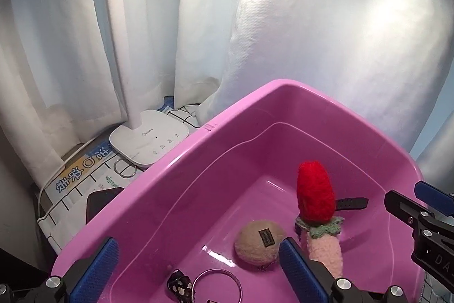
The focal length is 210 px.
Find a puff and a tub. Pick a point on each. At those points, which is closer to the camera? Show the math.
Puff: pixel (259, 242), depth ≈ 26.4 cm
Tub: pixel (233, 114), depth ≈ 19.4 cm
Depths: 19.4 < 26.4
Closer to the camera: tub
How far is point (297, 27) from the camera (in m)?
0.21
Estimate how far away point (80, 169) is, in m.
0.39
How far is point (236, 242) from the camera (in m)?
0.28
